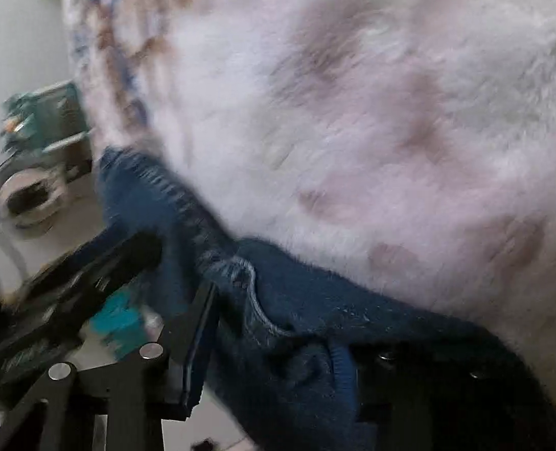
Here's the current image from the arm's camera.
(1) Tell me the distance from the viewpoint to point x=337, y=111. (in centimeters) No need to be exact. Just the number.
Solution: 7
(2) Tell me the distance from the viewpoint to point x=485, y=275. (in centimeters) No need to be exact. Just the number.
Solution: 6
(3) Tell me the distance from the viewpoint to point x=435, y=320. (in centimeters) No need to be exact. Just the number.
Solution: 7
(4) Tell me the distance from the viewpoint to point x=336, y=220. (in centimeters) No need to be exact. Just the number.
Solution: 9
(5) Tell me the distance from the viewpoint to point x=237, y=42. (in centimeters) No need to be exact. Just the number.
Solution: 9
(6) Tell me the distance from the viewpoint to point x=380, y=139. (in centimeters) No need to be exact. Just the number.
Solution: 7
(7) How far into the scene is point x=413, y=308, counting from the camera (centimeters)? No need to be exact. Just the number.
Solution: 8
